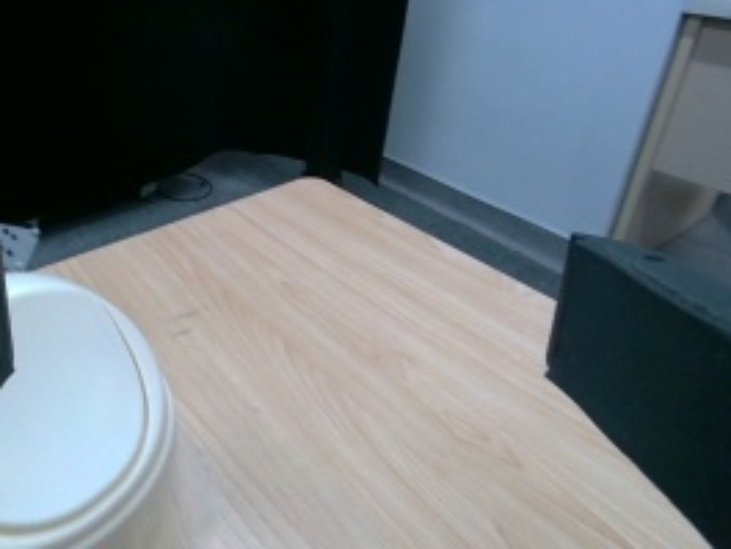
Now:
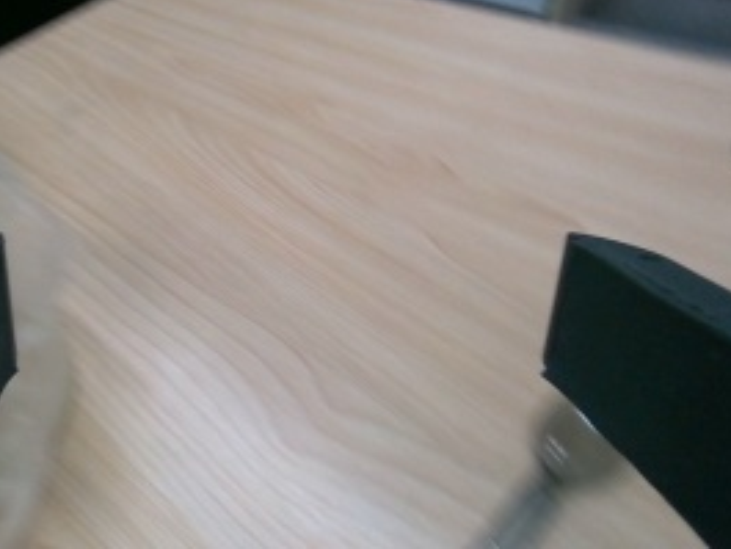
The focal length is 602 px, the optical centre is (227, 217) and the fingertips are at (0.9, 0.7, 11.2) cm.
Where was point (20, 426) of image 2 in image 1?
out of view
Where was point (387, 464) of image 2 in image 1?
out of view
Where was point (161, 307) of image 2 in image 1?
[259, 538]
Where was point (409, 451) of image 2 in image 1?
out of view
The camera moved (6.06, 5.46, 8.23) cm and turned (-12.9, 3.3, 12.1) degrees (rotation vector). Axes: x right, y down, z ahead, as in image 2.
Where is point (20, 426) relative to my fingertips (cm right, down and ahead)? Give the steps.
In image 1: out of view, so can't triangulate
Depth by eye ≈ 23.6 cm
Right of the camera = (x − centre x) × depth / focal length = (20 − 227) × 23.6 / 602 = -8.1 cm
Down from the camera = (y − centre y) × depth / focal length = (426 − 217) × 23.6 / 602 = 8.2 cm
Offset = (right, down, depth) − fingertips = (-8.1, 8.2, 23.6) − (0.9, 0.7, 11.2) = (-9.0, 7.5, 12.4) cm
Between the fingers? no
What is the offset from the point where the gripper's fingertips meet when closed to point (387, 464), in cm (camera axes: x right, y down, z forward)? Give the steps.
In image 1: out of view, so can't triangulate
Depth by eye ≈ 23.2 cm
Right of the camera = (x − centre x) × depth / focal length = (387 − 227) × 23.2 / 602 = 6.2 cm
Down from the camera = (y − centre y) × depth / focal length = (464 − 217) × 23.2 / 602 = 9.5 cm
Offset = (right, down, depth) − fingertips = (6.2, 9.5, 23.2) − (0.9, 0.7, 11.2) = (5.3, 8.8, 12.0) cm
Between the fingers? no
